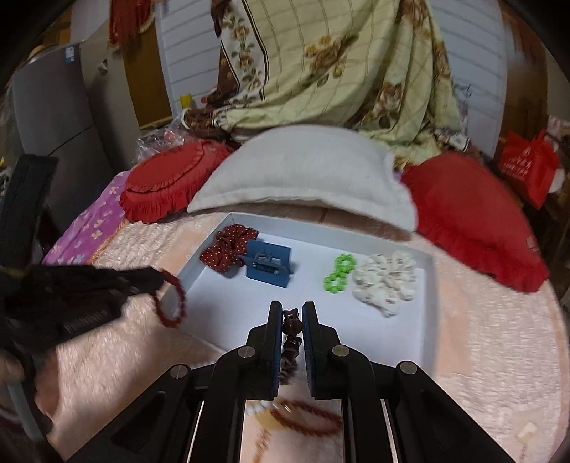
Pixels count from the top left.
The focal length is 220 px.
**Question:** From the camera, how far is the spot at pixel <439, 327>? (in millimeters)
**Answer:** 196 mm

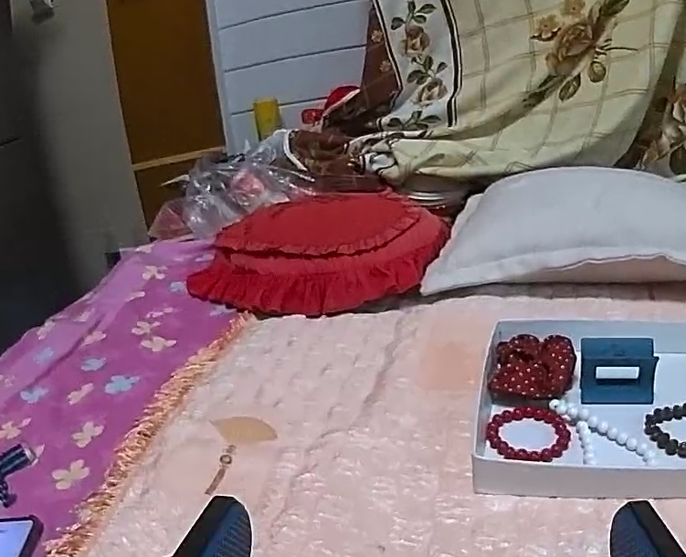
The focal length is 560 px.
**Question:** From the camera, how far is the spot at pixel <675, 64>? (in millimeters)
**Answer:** 952 mm

